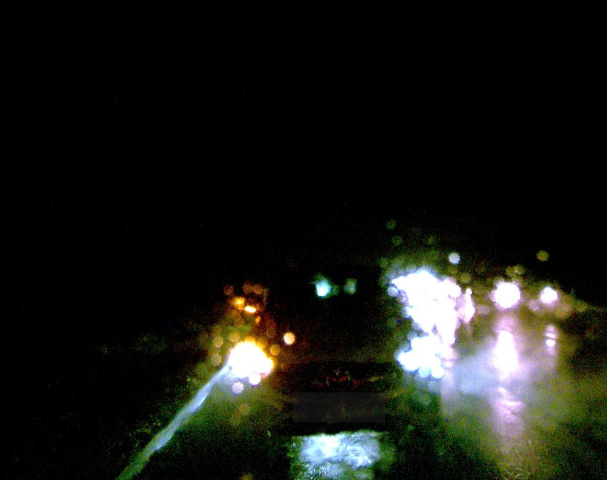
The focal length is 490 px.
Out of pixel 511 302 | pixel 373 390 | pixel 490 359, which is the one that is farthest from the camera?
pixel 511 302

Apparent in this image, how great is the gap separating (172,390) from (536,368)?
445 centimetres

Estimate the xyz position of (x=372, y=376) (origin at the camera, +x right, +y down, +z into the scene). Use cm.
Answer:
(54, 105, 368)

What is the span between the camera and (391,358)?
155 inches

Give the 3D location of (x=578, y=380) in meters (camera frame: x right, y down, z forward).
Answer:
(4.02, 2.05, 6.55)

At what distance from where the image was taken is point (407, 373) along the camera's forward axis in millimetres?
3815

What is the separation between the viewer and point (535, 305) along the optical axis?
15055mm

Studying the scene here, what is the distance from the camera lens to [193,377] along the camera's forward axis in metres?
7.17

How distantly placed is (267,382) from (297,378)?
23 cm

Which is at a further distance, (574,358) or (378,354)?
(574,358)

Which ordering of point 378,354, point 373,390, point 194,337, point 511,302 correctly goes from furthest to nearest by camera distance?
point 511,302, point 194,337, point 378,354, point 373,390

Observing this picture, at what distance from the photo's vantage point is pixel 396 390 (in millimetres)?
3666

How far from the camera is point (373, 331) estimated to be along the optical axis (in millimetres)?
4625

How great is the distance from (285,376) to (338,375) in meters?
0.41

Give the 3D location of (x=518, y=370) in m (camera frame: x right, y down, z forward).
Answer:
(2.56, 1.55, 5.44)

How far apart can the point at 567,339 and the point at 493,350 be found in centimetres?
586

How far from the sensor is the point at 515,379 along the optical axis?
583cm

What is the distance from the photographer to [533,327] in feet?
49.2

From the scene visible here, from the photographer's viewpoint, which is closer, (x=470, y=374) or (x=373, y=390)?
(x=373, y=390)

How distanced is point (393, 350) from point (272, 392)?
3.56ft

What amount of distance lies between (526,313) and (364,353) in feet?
42.9

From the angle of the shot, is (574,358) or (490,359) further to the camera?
(574,358)

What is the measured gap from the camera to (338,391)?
143 inches
